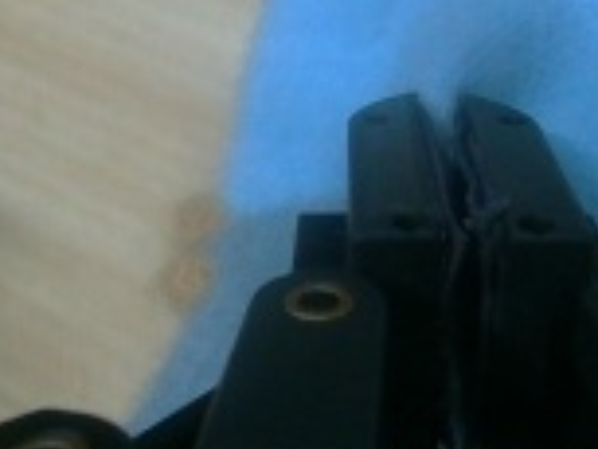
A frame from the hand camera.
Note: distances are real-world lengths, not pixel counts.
The direct distance between pixel (306, 431) and pixel (107, 158) works out to 140 mm.
The direct distance between pixel (107, 337) and pixel (564, 341) works out to 115 mm.
The direct distance between pixel (568, 279) and pixel (150, 1) works out to 152 mm.
